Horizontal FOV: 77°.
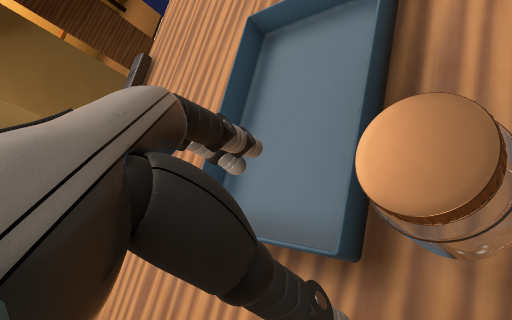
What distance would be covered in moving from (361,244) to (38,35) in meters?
3.234

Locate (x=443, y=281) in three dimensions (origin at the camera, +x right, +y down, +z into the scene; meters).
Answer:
(0.158, 0.102, 0.270)

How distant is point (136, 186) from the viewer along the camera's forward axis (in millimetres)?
80

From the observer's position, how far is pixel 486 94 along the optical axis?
0.990ft

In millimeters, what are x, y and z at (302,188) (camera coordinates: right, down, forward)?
(58, 35, 398)

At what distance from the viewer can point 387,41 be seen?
1.235ft

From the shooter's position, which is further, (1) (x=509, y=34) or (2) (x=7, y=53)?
(2) (x=7, y=53)

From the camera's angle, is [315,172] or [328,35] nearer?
[315,172]

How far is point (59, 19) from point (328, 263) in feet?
10.766

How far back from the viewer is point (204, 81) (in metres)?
0.668

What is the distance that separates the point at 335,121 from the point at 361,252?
0.163 m

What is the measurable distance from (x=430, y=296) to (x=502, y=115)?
0.563 ft

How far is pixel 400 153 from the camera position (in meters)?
0.210

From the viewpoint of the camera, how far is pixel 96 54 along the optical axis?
4819 mm

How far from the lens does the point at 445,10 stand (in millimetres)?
362

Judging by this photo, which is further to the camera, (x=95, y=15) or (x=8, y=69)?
(x=95, y=15)

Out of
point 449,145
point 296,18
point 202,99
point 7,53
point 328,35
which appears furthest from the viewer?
point 7,53

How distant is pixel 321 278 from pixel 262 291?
0.264 m

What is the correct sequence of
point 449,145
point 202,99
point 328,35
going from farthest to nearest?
point 202,99
point 328,35
point 449,145

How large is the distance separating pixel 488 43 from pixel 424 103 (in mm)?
177

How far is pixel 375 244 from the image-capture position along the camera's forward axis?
31.8 centimetres

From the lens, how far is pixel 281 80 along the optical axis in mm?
501

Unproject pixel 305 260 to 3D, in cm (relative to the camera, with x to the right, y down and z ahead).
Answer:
(5.6, 11.3, 36.3)
